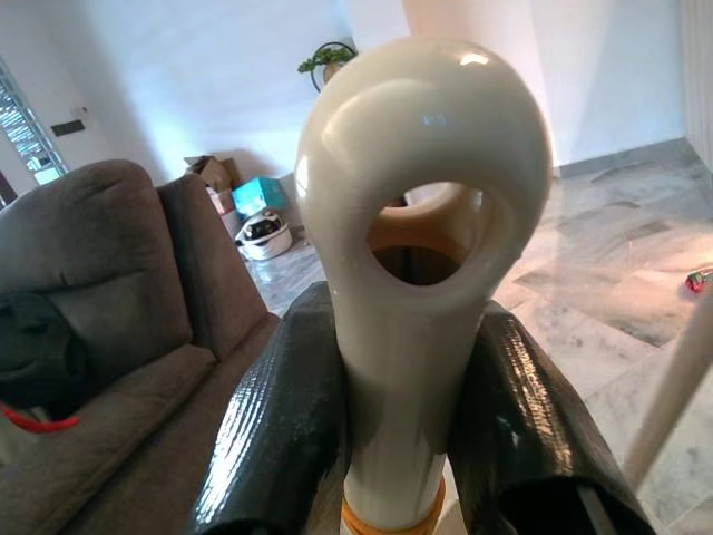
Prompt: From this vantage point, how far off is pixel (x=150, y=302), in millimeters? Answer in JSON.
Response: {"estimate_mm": 830}

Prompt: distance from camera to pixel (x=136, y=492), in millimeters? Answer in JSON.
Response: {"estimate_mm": 761}

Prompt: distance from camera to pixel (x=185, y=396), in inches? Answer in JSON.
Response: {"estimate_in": 32.4}

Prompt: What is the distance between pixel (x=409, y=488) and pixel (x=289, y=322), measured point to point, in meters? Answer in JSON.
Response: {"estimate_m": 0.040}

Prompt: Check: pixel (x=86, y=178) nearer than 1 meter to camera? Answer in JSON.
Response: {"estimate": true}

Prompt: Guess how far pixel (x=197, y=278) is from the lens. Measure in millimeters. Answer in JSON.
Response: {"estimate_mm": 905}

